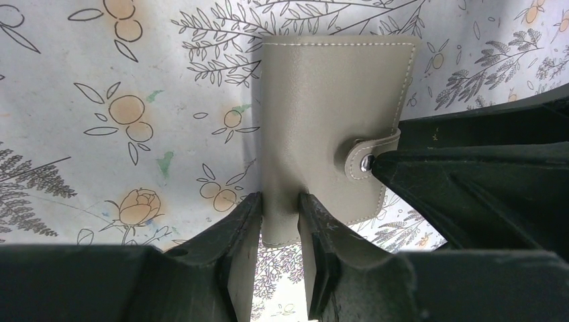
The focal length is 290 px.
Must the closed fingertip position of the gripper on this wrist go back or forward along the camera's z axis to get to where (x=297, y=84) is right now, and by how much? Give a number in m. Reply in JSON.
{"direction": "back", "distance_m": 0.027}

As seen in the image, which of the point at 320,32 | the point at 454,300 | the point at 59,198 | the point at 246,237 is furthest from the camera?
the point at 320,32

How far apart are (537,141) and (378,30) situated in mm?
98

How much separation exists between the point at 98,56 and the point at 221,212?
8.5cm

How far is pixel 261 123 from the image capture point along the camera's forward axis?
0.134m

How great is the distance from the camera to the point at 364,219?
0.177m

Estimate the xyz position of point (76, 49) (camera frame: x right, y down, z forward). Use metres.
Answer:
(-0.073, -0.040, 0.100)

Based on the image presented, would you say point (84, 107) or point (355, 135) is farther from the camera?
point (355, 135)

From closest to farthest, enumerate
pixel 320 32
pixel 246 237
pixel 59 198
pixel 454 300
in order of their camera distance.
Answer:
pixel 454 300 < pixel 246 237 < pixel 59 198 < pixel 320 32

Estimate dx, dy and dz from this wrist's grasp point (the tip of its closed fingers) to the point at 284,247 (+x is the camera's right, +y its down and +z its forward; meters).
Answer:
(0.001, 0.033, 0.028)

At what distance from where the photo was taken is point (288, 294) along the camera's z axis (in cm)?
19.4

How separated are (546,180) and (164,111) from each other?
149mm

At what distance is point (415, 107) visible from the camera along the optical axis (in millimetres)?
182

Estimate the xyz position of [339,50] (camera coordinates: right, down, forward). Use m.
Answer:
(0.023, -0.049, 0.123)

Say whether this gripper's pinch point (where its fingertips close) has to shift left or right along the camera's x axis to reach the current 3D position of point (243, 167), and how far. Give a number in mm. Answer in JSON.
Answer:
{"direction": "left", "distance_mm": 19}

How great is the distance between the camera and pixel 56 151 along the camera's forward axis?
0.108m

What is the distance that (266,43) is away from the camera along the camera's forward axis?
12.1 cm

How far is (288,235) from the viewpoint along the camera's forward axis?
0.155 meters

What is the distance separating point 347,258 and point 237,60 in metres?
0.095

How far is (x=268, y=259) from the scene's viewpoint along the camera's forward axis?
0.175 metres

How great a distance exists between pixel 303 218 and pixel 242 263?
1.66 inches

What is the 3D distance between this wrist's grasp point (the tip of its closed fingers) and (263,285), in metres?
0.067

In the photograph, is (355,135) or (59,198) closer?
(59,198)

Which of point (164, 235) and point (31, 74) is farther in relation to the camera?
point (164, 235)

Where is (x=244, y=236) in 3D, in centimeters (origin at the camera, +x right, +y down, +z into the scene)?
(-1.3, 2.2, 8.8)

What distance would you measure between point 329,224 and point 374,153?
0.062m

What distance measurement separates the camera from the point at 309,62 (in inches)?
4.74
